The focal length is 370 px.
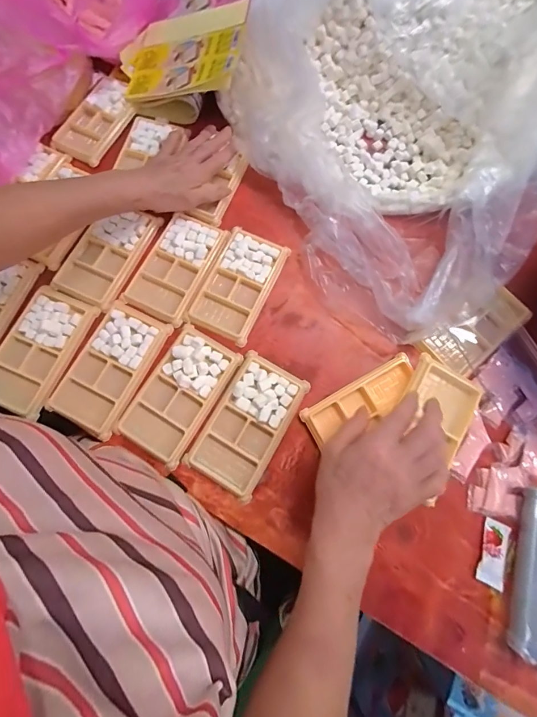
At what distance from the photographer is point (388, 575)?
0.404 metres

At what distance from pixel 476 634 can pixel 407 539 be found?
97mm

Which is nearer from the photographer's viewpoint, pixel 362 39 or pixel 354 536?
pixel 354 536

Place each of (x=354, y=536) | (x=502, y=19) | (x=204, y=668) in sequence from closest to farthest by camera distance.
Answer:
(x=204, y=668) → (x=354, y=536) → (x=502, y=19)

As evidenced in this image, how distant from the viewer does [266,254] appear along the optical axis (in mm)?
449

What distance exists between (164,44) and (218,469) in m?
0.555

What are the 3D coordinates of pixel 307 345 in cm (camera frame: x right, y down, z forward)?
(4.9, -2.4, 44.3)

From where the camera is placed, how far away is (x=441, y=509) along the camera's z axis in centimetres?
41.3

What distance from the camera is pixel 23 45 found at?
1.362ft

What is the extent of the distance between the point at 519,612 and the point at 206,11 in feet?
2.534

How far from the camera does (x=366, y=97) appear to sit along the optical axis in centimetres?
47.8

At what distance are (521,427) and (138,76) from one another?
0.661 m

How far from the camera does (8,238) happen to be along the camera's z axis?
13.28 inches

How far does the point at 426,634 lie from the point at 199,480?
26.2 cm

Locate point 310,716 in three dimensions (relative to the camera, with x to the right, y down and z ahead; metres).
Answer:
(0.032, 0.246, 0.311)

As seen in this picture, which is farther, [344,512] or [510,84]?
[510,84]

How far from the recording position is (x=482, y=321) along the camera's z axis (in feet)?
1.439

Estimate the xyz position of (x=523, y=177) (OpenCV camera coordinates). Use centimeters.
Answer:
(28.7, -20.6, 37.3)

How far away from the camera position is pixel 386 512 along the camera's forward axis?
0.335 metres

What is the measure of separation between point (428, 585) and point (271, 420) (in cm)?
22.0

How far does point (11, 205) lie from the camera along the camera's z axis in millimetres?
327

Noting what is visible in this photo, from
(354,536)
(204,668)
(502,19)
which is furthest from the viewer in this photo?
(502,19)

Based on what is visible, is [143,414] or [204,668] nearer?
[204,668]
